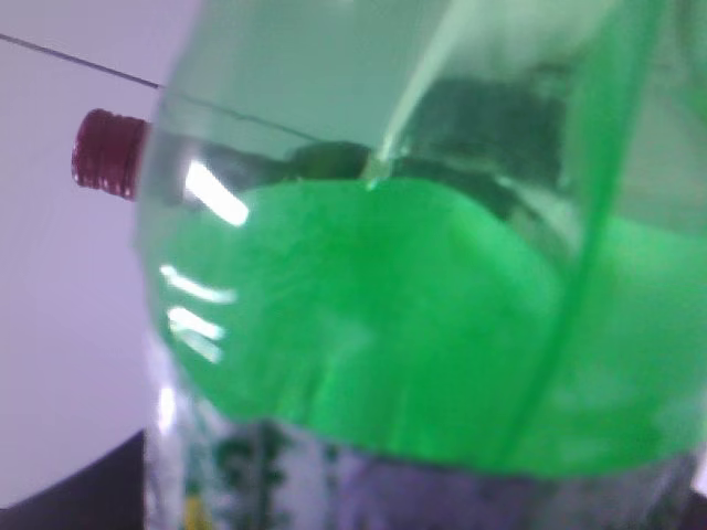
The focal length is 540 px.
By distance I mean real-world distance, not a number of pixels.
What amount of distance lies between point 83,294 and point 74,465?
0.169 m

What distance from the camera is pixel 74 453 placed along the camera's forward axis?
486 mm

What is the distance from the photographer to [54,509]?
6.3 centimetres

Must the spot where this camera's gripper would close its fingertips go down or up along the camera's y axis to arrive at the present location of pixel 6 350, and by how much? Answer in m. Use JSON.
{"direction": "down", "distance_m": 0.050}

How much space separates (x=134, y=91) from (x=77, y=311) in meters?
0.184

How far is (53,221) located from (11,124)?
0.074m

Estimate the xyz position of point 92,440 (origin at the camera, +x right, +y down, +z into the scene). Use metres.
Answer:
(-0.234, 0.169, 0.483)

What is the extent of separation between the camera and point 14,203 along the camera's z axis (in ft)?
1.336

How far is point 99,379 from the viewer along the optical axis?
18.28 inches

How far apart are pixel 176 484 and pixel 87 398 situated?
45.7cm

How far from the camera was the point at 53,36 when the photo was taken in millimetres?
374

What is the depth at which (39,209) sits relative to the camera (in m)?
0.411

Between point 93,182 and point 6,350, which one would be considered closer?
point 93,182

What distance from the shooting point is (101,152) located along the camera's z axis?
190 millimetres

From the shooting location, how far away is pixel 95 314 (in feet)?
1.453

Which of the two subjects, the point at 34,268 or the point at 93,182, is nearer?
the point at 93,182

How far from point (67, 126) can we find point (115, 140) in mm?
242

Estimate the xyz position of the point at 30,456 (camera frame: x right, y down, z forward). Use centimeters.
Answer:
(-28.7, 18.3, 48.0)

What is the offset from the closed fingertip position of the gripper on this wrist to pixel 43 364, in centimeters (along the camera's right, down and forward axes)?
(-26.2, 6.4, 33.4)

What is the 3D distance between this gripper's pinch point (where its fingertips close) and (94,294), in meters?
0.381

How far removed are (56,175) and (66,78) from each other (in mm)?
70

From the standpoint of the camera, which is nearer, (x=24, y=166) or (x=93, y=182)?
(x=93, y=182)

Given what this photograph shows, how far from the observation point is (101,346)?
1.487ft

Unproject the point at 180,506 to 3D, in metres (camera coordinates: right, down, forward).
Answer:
(-0.024, 0.034, 0.073)
